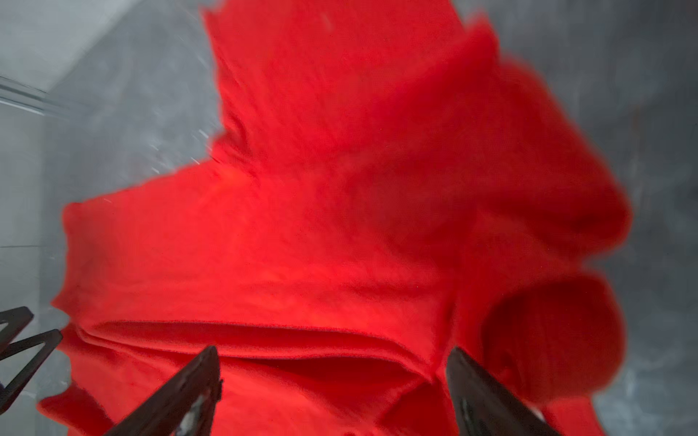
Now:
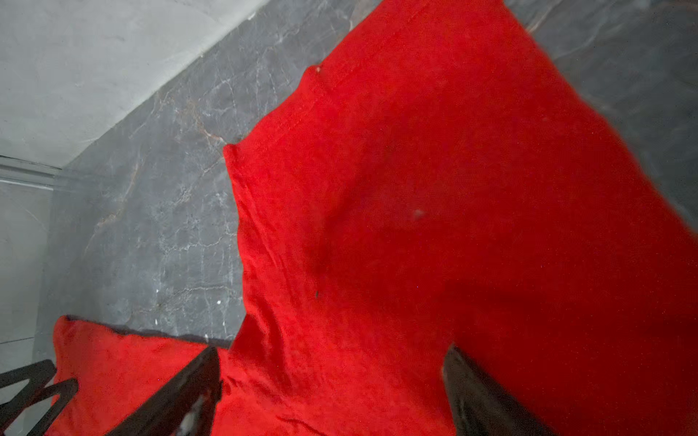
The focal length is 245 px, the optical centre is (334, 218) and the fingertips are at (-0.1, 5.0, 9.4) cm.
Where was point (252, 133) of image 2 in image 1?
[225, 3]
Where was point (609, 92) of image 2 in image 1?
out of view
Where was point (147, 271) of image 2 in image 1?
[146, 137]
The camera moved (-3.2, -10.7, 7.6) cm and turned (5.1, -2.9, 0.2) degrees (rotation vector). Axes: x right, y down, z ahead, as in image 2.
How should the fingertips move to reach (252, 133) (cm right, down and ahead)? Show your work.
Match in image 1: (225, 3)
Lens distortion: small, but non-square pixels can throw off triangulation
Estimated depth ≈ 16.9 cm
Right of the camera ≈ -5.6 cm
Down from the camera ≈ -5.5 cm
Offset = (right, down, depth) - fingertips = (-5.6, -5.5, 16.9) - (-0.1, 5.0, 9.4) = (-5.5, -10.5, 7.5) cm
Between the fingers? no
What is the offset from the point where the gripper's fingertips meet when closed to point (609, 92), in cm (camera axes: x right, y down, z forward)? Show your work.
Match in image 1: out of view, so can't triangulate
Estimated depth ≈ 8.1 cm
Right of the camera ≈ 9.2 cm
Down from the camera ≈ -3.9 cm
Offset = (right, down, depth) - fingertips = (9.2, -3.9, 8.1) - (-0.1, 5.0, 9.4) = (9.3, -8.9, -1.3) cm
Between the fingers? no
